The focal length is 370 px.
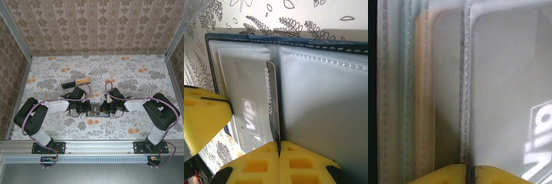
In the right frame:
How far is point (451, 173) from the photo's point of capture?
0.086 metres

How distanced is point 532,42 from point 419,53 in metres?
0.031

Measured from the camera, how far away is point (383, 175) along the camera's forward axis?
0.087 metres

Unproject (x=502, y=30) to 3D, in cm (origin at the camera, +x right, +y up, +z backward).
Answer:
(1.0, 1.4, -8.4)

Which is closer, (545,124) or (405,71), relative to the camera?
(405,71)

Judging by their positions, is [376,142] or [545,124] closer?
[376,142]

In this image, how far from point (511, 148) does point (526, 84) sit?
0.059ft

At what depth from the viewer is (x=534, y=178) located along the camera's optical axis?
0.369 feet

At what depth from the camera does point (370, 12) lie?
0.240 feet

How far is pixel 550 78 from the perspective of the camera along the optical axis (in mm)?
100

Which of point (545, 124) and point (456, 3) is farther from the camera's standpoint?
point (545, 124)

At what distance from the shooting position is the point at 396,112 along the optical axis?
0.265ft

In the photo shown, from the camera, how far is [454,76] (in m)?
0.082

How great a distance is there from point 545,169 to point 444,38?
5.9 centimetres

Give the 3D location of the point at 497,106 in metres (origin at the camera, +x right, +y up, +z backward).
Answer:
(0.009, -0.003, -0.092)

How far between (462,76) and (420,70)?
1.0cm

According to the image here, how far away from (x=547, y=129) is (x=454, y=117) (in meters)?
0.034

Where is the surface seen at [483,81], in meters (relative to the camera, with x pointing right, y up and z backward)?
(0.005, 0.003, -0.086)

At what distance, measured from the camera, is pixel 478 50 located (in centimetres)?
8.2

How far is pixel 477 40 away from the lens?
0.081 meters
